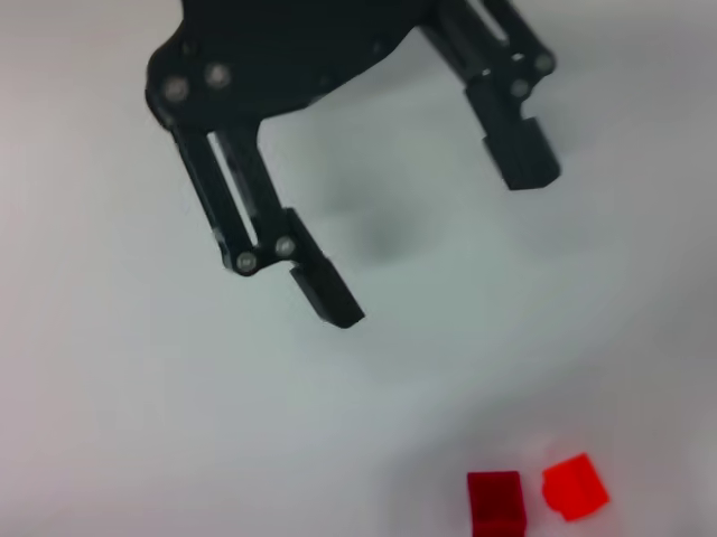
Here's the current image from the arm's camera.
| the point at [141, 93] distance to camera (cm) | 27 |
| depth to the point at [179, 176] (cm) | 25 |
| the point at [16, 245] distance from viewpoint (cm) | 25 |
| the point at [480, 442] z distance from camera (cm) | 21 |
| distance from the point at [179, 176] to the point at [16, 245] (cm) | 6 |
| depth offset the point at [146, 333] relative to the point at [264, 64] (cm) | 9 |
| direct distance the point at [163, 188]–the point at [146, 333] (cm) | 5 |
